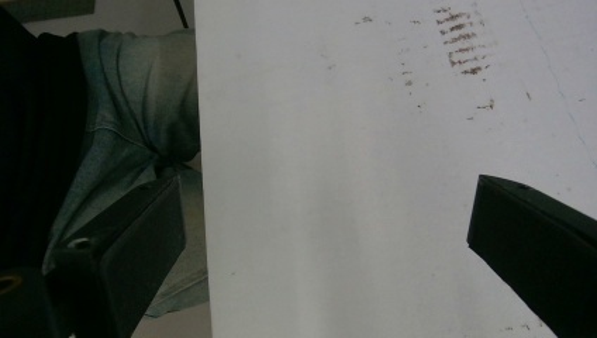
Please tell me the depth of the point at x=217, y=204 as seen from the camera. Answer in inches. 9.7 in or so.
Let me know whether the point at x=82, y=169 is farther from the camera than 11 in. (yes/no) Yes.
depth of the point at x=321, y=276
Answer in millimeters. Estimated at 226 mm.
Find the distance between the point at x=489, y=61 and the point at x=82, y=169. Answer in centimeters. Roughly 43.1 cm in a straight line.
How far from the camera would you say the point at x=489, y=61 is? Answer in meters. 0.259 m or so.
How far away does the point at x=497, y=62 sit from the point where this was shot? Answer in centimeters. Estimated at 25.8 cm.
